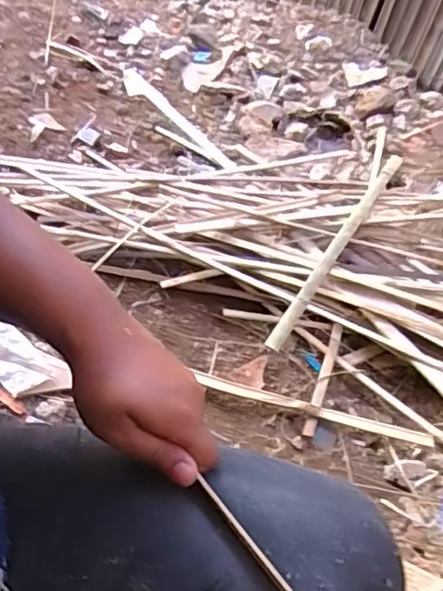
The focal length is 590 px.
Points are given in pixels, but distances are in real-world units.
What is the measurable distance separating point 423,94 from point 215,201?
0.685 meters

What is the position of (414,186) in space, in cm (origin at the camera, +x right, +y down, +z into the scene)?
(40.6, -22.2, 137.0)

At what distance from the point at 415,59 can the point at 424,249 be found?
0.693m

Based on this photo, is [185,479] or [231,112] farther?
[231,112]

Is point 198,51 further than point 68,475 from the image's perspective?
Yes

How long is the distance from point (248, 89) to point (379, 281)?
2.251 ft

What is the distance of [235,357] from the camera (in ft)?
3.307

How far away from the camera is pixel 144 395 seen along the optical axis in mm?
377

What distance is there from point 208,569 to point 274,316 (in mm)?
727

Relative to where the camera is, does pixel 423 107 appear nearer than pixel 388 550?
No

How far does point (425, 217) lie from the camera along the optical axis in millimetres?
1192

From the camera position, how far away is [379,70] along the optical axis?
5.165 ft

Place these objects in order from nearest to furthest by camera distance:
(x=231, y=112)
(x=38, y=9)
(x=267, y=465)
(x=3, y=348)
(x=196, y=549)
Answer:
(x=196, y=549) → (x=267, y=465) → (x=3, y=348) → (x=231, y=112) → (x=38, y=9)

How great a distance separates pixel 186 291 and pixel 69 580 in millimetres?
752

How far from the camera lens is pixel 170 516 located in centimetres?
36.7

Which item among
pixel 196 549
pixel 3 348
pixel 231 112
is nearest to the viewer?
pixel 196 549

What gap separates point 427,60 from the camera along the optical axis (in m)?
1.573

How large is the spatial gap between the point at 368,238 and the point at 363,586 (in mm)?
838

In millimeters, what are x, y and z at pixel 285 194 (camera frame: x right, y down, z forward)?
(117, -187, 1192)

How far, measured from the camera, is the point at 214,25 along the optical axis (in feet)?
5.461

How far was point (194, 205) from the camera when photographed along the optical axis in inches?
43.86

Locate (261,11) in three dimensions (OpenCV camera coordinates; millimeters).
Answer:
(94, -739, 1710)

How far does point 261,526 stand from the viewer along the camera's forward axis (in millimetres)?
369
